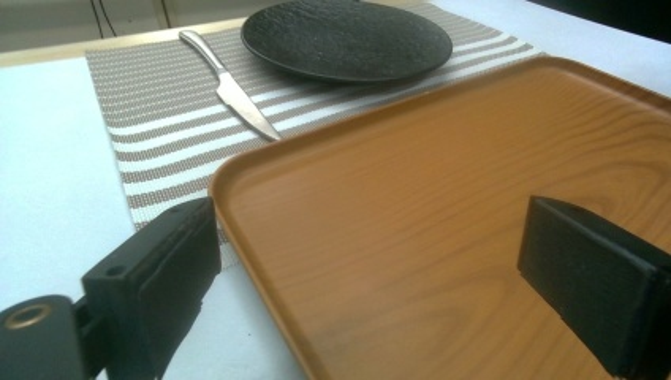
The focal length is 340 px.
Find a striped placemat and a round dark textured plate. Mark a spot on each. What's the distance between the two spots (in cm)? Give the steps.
Striped placemat: at (176, 130), depth: about 24.7 cm
Round dark textured plate: at (350, 41), depth: about 35.4 cm
Offset in the image plane: about 17.1 cm
Depth offset = 35.4 - 24.7 = 10.7 cm
Total distance = sqrt(offset in the image plane^2 + depth offset^2) = sqrt(17.1^2 + 10.7^2) = 20.2 cm
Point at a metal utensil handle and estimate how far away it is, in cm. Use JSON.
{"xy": [189, 35], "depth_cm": 35.7}
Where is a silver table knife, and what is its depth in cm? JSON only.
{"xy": [231, 92], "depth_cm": 29.0}
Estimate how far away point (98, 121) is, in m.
0.25
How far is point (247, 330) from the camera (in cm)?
15.0
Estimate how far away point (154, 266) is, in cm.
6.4
